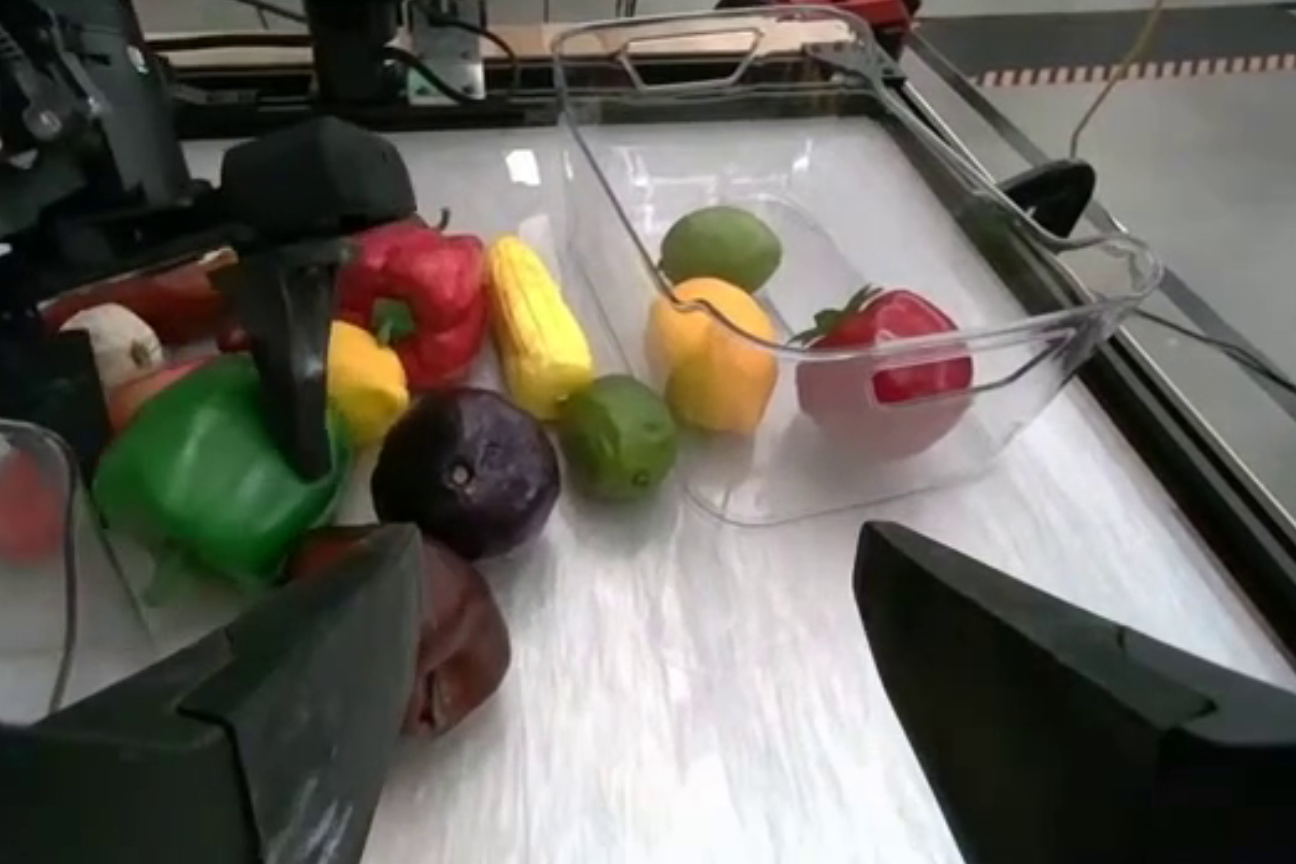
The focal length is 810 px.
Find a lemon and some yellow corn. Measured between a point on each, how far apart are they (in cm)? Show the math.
Lemon: at (718, 371), depth ≈ 33.5 cm
Yellow corn: at (547, 366), depth ≈ 34.8 cm
Offset across the image ≈ 7.1 cm
Depth offset = 34.8 - 33.5 = 1.3 cm
Total distance = sqrt(offset across the image^2 + depth offset^2) = sqrt(7.1^2 + 1.3^2) = 7.2 cm
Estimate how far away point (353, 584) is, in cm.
8.7
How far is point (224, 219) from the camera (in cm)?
24.9
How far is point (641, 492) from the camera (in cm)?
32.4
